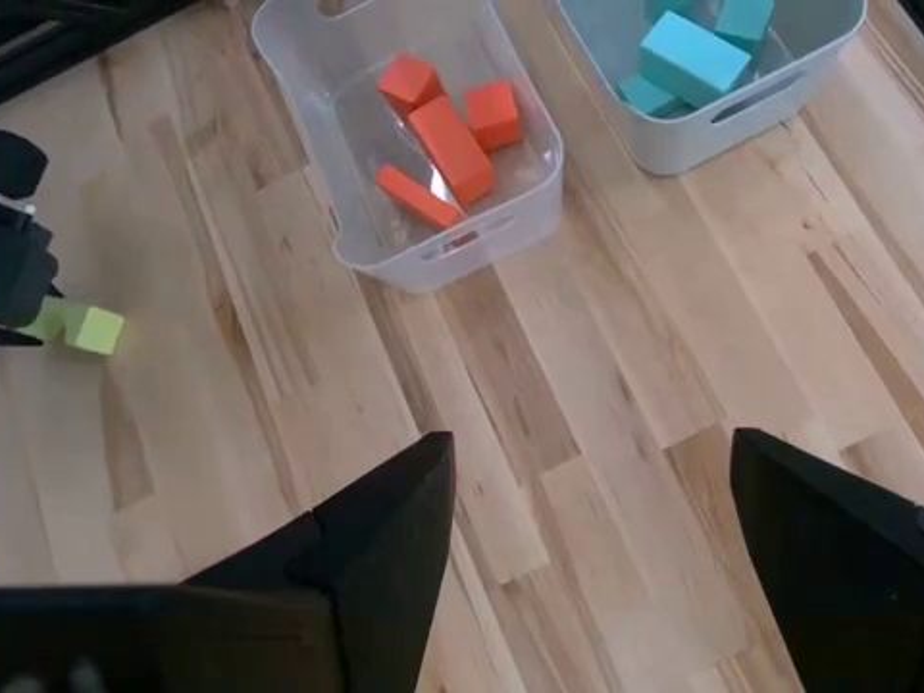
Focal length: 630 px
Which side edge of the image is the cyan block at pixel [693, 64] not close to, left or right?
left
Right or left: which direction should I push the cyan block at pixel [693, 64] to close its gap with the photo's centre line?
left
